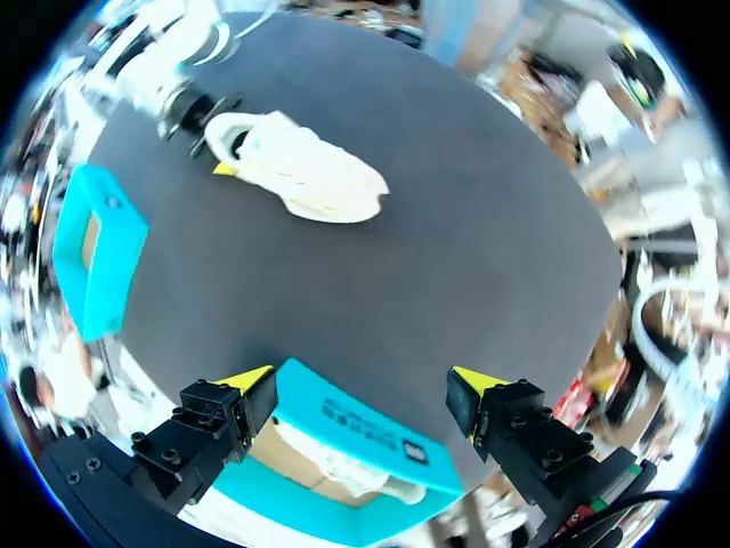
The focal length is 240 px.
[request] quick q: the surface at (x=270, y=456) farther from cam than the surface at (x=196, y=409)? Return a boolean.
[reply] True
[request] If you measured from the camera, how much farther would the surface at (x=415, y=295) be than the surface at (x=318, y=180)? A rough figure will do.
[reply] It's 97 millimetres farther away.
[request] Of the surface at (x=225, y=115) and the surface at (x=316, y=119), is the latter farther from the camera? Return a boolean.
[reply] True
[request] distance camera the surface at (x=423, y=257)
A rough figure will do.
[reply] 366 millimetres from the camera.
